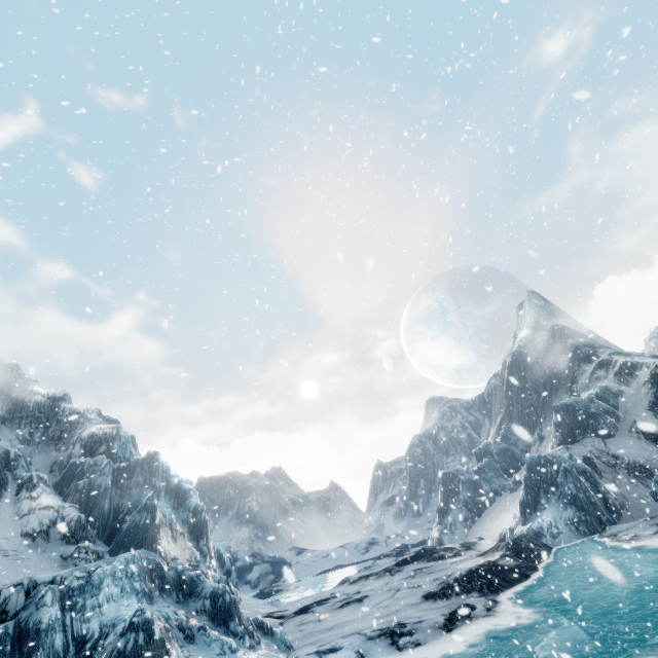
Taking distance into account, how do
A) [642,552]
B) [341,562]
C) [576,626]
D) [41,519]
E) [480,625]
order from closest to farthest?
[576,626] → [480,625] → [642,552] → [41,519] → [341,562]

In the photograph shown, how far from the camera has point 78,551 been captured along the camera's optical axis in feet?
66.4

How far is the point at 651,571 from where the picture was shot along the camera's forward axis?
13.7 meters

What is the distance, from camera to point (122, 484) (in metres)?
28.3

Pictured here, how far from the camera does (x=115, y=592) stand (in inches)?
492

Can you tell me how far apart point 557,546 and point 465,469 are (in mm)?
20117

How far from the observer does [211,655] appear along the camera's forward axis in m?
11.4

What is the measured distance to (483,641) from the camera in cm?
1103

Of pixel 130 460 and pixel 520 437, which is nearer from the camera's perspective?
pixel 130 460

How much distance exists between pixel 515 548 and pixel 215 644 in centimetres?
1780

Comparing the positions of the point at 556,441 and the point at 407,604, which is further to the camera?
the point at 556,441

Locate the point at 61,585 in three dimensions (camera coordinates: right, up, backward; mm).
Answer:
(-10068, -9643, -12367)

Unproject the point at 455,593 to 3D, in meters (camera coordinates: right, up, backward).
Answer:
(6.13, -12.79, -15.89)

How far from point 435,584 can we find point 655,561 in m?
10.1

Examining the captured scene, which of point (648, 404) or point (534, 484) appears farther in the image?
point (648, 404)

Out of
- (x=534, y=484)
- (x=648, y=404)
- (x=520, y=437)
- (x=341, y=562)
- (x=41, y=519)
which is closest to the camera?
(x=41, y=519)

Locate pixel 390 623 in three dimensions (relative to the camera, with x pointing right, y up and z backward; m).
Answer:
(2.55, -12.26, -13.70)

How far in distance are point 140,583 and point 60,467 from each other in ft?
76.5

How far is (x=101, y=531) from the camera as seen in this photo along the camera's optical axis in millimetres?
24797

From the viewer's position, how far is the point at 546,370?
165ft

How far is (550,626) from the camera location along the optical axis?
11.0 metres

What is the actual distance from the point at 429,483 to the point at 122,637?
81.3m

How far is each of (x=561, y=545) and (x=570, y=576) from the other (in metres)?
7.36
